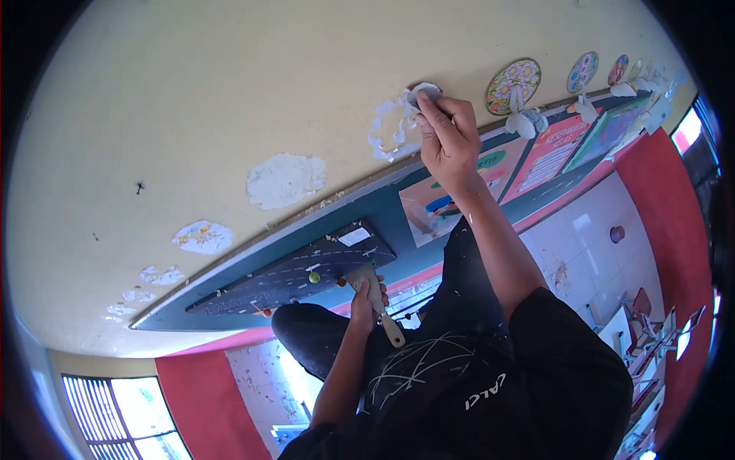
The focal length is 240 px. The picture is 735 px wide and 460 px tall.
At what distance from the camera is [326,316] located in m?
0.66

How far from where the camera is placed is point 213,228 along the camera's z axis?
0.30 metres

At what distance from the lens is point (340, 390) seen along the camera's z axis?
1.285 feet

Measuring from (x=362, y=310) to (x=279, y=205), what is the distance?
29.2 cm

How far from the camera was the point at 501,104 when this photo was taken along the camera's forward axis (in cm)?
26.9

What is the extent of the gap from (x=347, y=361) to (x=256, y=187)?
0.38 m

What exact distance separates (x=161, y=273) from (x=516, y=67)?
2.250 feet

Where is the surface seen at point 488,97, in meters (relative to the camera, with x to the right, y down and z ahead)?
(0.165, -0.189, 0.251)

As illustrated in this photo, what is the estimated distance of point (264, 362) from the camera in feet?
8.63

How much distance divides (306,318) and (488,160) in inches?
23.81

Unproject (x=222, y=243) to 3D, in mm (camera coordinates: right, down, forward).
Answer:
(-244, 13, 342)

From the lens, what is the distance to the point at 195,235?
0.29 metres

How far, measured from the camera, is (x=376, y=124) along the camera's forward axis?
0.25m

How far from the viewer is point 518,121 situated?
261 mm

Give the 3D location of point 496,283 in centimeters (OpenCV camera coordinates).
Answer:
(20.4, 7.5, 32.7)

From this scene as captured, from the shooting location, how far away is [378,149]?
292 millimetres
